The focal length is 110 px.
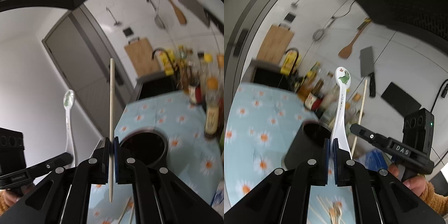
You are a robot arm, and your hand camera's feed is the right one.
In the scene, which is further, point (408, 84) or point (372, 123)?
point (372, 123)

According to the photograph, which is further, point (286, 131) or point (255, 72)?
point (255, 72)

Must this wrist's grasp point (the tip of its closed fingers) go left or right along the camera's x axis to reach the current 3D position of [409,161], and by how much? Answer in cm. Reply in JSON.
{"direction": "right", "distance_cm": 10.9}

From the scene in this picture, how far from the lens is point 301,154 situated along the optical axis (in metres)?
0.212

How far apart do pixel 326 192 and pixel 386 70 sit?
0.553 metres

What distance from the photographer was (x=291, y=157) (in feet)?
0.768

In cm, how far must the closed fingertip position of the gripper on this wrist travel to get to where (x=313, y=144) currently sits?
8.2

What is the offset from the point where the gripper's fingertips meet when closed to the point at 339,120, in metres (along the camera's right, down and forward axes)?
(0.010, -0.028, 0.003)

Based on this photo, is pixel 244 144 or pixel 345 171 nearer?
pixel 345 171

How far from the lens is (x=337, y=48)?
2.232ft

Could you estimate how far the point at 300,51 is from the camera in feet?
3.094

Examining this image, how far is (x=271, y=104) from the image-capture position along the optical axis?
0.467 metres

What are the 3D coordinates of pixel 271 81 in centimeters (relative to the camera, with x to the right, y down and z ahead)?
(-62.4, -31.2, 87.8)

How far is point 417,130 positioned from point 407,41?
48.6 centimetres

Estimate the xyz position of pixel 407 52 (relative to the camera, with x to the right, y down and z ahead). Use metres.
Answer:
(0.342, -0.285, 0.363)

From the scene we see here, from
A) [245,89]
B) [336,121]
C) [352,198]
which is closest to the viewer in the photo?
[336,121]

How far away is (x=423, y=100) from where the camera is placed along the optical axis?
31.9cm

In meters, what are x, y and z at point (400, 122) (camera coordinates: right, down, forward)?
(0.267, 0.039, 0.379)

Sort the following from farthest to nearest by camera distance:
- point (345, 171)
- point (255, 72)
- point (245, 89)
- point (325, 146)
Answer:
1. point (255, 72)
2. point (245, 89)
3. point (325, 146)
4. point (345, 171)

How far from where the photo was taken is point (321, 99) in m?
0.607

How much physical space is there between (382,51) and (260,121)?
65.8cm

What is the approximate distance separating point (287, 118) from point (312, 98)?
7.86 inches

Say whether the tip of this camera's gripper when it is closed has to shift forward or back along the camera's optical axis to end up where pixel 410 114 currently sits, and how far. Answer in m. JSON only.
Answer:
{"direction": "forward", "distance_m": 0.066}

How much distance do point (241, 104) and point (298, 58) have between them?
80.8 centimetres

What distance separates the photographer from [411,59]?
352 mm

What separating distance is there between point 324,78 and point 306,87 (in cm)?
14.2

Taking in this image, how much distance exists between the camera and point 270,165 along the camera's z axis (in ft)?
0.781
